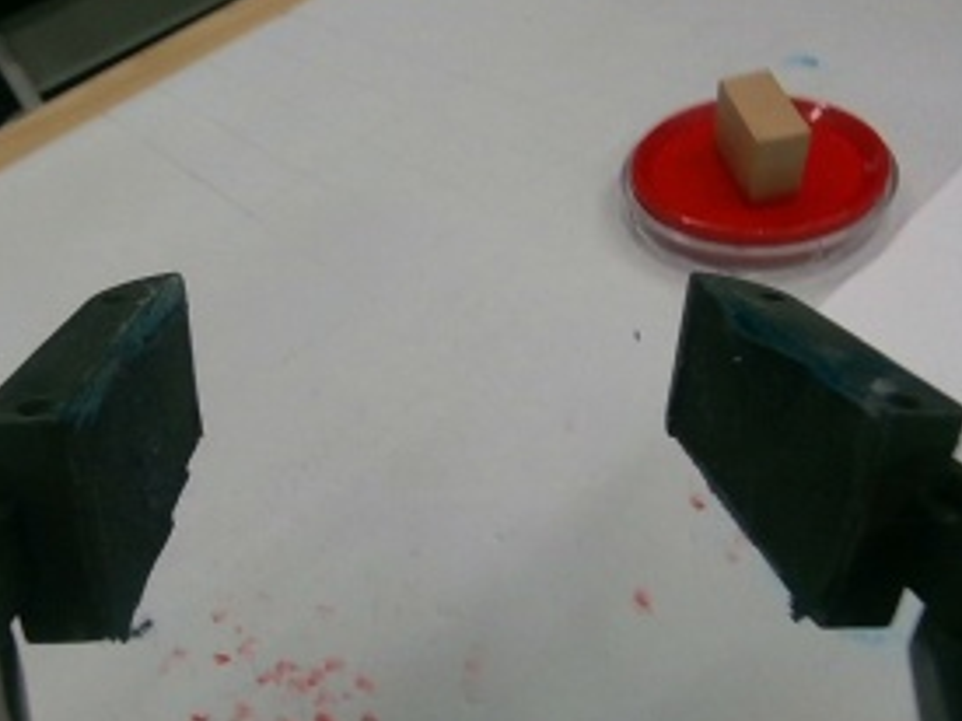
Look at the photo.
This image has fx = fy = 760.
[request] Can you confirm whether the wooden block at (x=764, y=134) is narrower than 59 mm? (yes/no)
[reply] Yes
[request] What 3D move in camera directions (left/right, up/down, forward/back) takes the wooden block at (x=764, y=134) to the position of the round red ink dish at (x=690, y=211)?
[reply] Left 13 mm, down 17 mm, forward 20 mm
